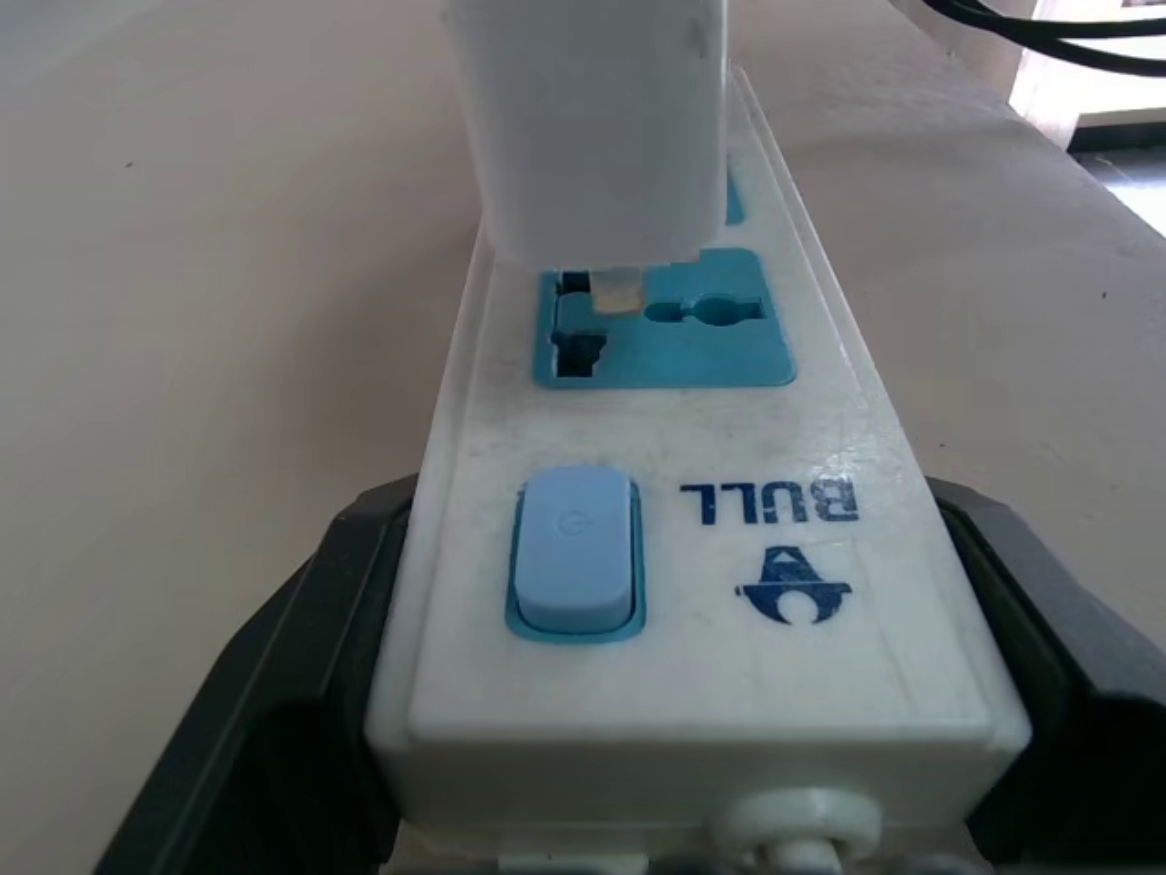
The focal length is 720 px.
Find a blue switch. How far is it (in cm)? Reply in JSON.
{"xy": [578, 553], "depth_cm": 6.6}
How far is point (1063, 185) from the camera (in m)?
0.18
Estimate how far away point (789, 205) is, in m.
0.12
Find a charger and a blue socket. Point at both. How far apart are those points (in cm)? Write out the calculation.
Charger: pixel (593, 128), depth: about 6.5 cm
Blue socket: pixel (665, 329), depth: about 9.4 cm
Offset in the image plane: about 1.7 cm
Depth offset = 9.4 - 6.5 = 2.9 cm
Distance = sqrt(offset in the image plane^2 + depth offset^2) = sqrt(1.7^2 + 2.9^2) = 3.4 cm
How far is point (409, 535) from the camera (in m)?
0.07
